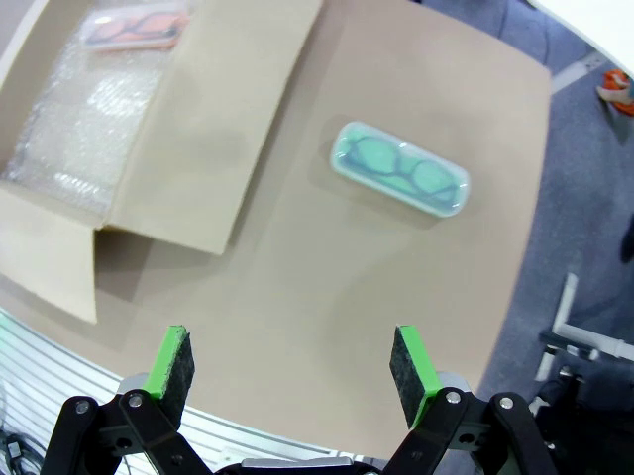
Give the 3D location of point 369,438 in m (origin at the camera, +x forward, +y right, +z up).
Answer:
(0.407, 0.066, -0.248)

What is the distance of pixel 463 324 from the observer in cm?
41.0

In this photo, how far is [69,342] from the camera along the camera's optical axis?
0.391 metres

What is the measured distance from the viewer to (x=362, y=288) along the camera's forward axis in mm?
404

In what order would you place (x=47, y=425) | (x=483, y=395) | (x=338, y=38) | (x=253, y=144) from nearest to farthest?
(x=253, y=144)
(x=338, y=38)
(x=47, y=425)
(x=483, y=395)

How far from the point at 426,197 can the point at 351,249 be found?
0.103 m

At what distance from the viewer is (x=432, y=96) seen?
409mm

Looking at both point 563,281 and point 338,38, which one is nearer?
point 338,38

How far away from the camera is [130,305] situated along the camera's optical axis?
0.393 metres

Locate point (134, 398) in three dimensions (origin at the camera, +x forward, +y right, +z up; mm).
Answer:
(90, -54, -46)

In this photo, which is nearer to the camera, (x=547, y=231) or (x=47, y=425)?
(x=47, y=425)

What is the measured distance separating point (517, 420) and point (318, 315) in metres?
0.325

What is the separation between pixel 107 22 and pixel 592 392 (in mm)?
2143

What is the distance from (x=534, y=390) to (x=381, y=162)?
1.477 meters

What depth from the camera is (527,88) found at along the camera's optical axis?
1.370ft

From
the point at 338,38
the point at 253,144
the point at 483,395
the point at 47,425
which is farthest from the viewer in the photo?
the point at 483,395

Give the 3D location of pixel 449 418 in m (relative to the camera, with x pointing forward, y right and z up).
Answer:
(0.088, 0.037, -0.049)

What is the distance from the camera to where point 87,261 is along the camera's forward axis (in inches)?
11.79

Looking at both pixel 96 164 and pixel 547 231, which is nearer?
pixel 96 164

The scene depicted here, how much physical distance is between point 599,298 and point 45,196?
6.444 ft

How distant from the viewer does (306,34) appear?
0.375 metres

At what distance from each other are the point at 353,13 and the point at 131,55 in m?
0.300

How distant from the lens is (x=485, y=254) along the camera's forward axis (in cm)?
41.2
